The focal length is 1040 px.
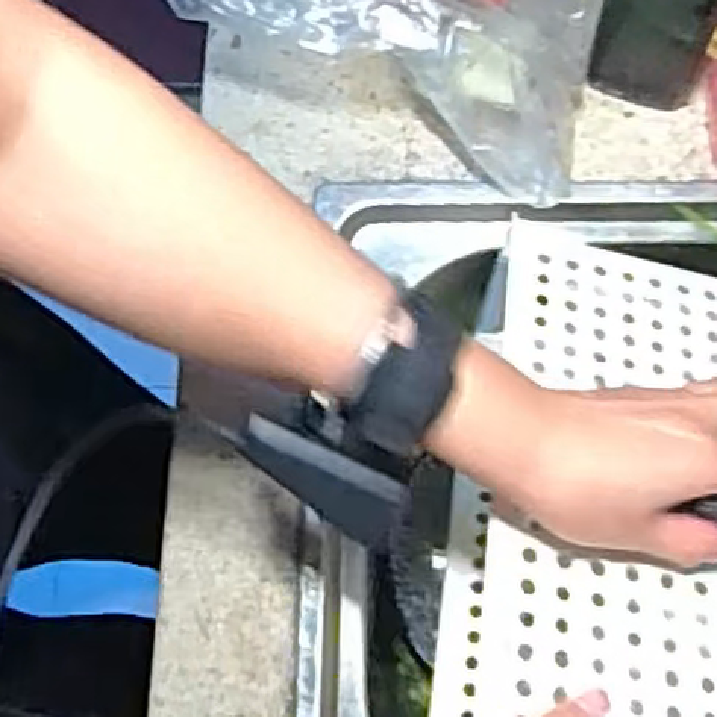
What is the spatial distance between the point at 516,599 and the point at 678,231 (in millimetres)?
274

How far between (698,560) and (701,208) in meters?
0.25

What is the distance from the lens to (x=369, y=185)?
2.074 ft

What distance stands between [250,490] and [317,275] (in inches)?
9.83

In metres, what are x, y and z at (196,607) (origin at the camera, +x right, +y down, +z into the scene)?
(-0.087, 0.134, 0.591)

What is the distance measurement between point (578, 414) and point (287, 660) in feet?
0.77

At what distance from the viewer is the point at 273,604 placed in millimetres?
584

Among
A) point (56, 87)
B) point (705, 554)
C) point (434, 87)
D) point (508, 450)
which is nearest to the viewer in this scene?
point (56, 87)

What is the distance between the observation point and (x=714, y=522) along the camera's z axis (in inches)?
18.34

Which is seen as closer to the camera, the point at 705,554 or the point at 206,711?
the point at 705,554

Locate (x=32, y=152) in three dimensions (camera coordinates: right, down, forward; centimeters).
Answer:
(-10.0, -6.4, 32.4)

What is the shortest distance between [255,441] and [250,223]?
0.10 meters

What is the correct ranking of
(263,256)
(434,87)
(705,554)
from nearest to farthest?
1. (263,256)
2. (705,554)
3. (434,87)

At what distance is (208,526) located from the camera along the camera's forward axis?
59.9 cm

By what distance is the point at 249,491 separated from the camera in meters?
0.60

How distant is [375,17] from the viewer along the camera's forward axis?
52.5 cm

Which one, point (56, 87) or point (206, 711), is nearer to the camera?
point (56, 87)

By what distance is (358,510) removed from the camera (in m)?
0.42

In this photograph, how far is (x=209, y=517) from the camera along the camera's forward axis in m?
0.60

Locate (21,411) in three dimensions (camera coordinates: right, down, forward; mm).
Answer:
(-161, 24, 519)

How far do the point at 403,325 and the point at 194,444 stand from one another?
251 mm

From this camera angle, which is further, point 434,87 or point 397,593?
point 397,593

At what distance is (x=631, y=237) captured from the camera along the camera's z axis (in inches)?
24.75
